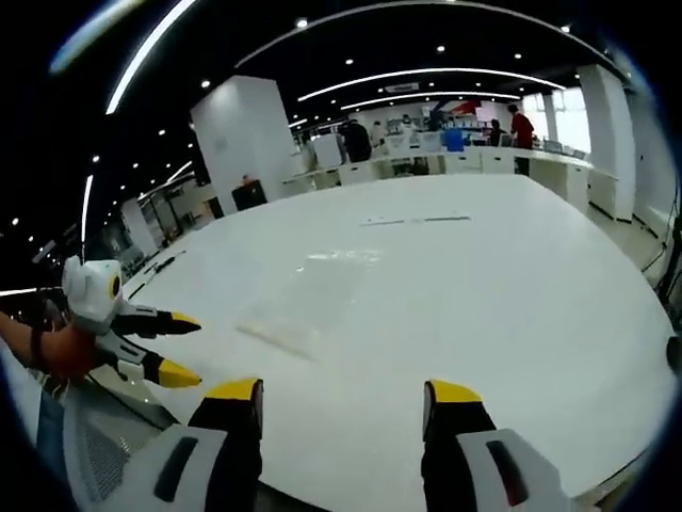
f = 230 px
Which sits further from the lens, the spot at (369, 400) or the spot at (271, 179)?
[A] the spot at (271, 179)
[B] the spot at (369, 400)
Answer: A
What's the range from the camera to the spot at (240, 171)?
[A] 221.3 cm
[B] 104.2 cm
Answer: A
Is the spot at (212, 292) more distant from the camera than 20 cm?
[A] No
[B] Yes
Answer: B
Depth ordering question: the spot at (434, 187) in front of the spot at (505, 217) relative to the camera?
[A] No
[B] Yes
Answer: A
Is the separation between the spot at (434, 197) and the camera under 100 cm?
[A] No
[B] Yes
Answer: B
